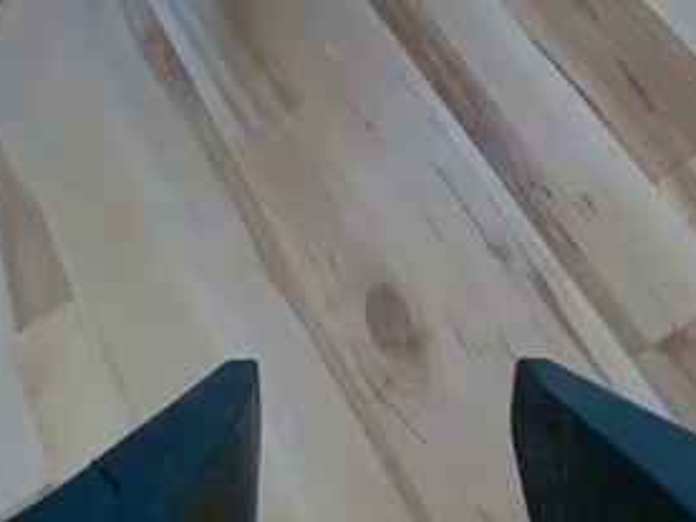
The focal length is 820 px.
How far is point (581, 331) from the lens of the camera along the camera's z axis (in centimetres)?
29.6

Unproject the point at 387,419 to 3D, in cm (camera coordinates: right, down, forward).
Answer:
(1.4, 5.9, 30.7)

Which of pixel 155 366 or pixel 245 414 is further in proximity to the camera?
pixel 155 366

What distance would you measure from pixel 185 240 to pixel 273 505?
0.395ft

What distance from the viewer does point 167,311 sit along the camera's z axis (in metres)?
0.348

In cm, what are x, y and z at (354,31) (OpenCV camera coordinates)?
(0.3, -10.3, 36.7)

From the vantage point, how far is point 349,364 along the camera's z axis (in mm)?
318

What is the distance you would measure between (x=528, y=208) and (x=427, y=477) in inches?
4.26

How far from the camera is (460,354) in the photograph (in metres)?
0.306

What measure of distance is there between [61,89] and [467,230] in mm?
223

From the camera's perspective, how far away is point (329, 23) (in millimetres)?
372

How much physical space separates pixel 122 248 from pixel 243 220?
6.0cm

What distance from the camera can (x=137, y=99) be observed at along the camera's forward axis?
391mm

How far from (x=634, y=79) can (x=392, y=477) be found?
0.179 m

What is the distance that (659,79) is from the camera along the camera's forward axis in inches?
12.52

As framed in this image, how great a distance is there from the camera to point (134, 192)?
14.71 inches

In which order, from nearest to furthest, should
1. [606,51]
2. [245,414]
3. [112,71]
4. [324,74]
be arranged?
[245,414] → [606,51] → [324,74] → [112,71]

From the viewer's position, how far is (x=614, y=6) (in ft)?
1.094

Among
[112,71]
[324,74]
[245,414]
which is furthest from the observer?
[112,71]

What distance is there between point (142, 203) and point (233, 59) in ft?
0.262

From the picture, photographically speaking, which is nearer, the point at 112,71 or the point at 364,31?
the point at 364,31

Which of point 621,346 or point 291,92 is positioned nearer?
point 621,346

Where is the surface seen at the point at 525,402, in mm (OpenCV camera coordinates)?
(22, 17, 101)
